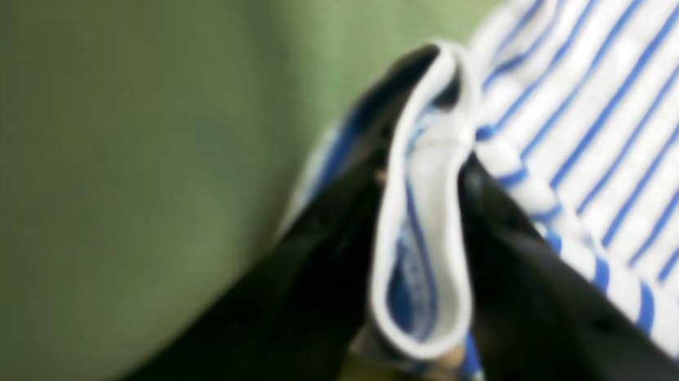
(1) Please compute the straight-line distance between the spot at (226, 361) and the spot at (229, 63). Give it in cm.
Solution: 14.1 centimetres
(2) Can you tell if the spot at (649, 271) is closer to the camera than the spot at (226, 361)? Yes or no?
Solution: no
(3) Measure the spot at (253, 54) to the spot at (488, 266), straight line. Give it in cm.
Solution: 13.1 centimetres
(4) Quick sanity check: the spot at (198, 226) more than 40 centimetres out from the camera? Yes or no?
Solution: no
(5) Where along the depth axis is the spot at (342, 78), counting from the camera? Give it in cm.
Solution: 17.6 centimetres
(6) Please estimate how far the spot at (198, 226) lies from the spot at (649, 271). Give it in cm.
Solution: 17.3 centimetres
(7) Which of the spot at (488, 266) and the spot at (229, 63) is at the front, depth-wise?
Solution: the spot at (488, 266)
